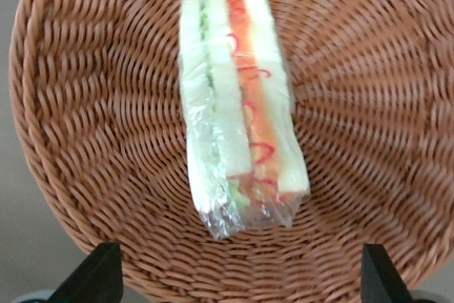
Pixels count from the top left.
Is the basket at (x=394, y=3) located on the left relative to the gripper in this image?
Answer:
No.
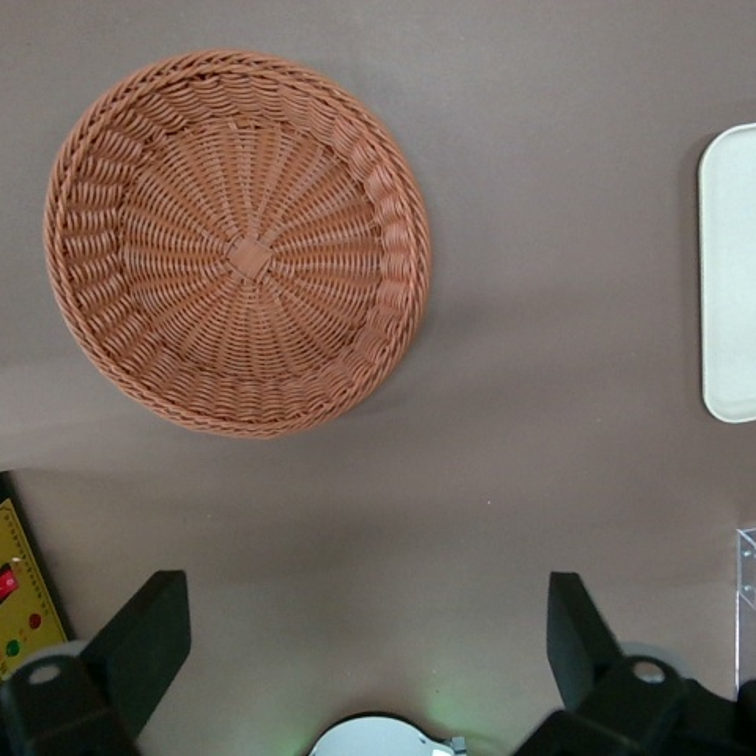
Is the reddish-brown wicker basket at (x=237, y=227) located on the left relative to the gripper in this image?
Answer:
Yes.
